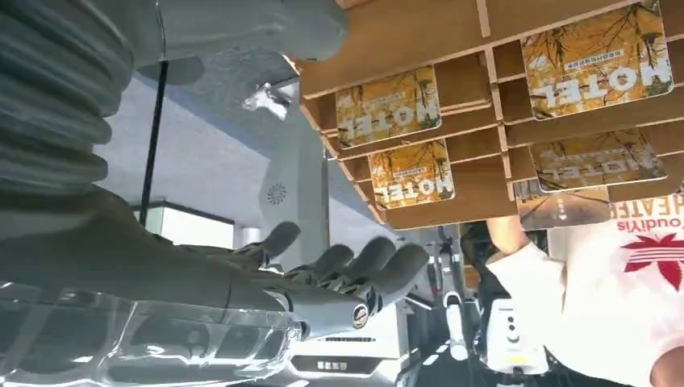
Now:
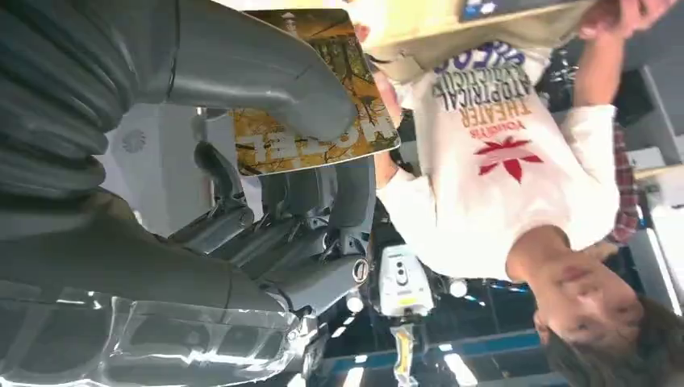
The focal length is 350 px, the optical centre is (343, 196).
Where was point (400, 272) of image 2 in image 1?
[511, 328]
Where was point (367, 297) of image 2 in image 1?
[472, 347]
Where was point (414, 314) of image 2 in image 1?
[524, 374]
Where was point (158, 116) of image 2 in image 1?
[296, 172]
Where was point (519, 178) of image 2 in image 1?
[676, 285]
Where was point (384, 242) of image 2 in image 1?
[493, 293]
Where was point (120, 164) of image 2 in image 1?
[264, 213]
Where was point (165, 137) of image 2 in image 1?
[300, 190]
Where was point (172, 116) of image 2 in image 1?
[305, 170]
